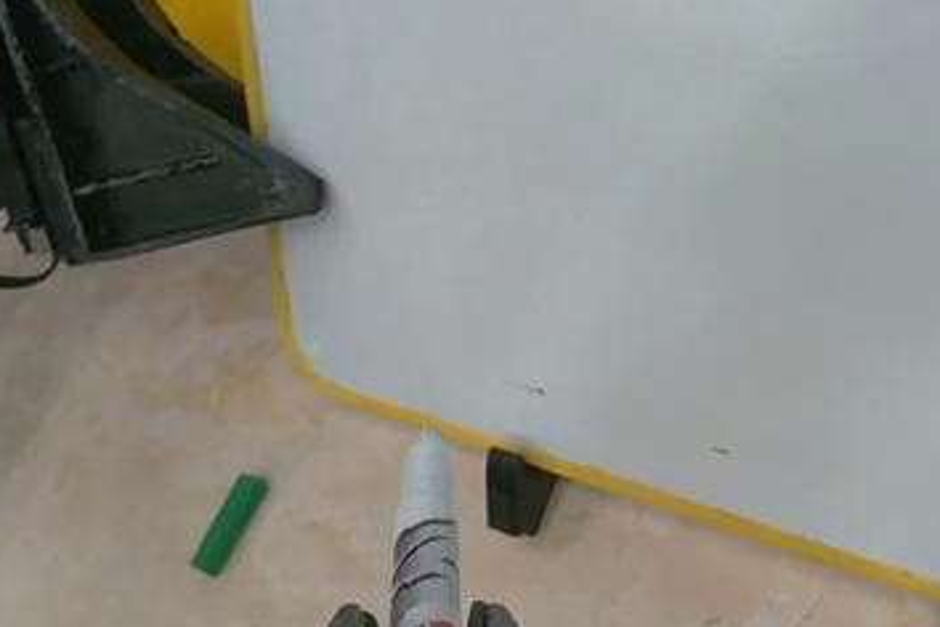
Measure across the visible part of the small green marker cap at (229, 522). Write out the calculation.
Physical size ≈ 4.2 cm
Edges: (201, 572), (255, 477)
Size in the image = √((255 − 201)² + (572 − 477)²) = 109 px
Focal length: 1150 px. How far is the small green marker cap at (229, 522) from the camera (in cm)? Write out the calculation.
Depth = focal length × physical size / size in the image = 1150 × 4.2 / 109 = 44.3 cm
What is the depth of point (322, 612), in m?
0.426
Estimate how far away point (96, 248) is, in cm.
38.1
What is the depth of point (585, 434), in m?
0.378
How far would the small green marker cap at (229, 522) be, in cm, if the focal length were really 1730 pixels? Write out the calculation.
Depth = focal length × physical size / size in the image = 1730 × 4.2 / 109 = 66.7 cm
